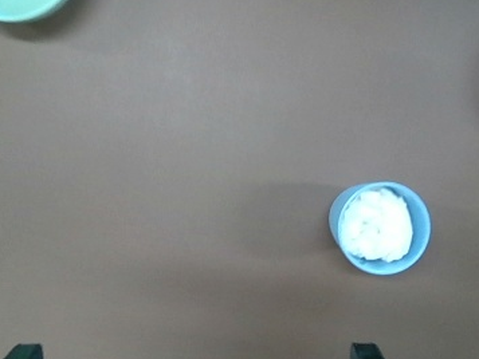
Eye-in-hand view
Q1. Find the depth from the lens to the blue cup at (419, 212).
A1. 49.5 centimeters.

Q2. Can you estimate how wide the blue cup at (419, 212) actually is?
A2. The blue cup at (419, 212): about 9.2 centimeters.

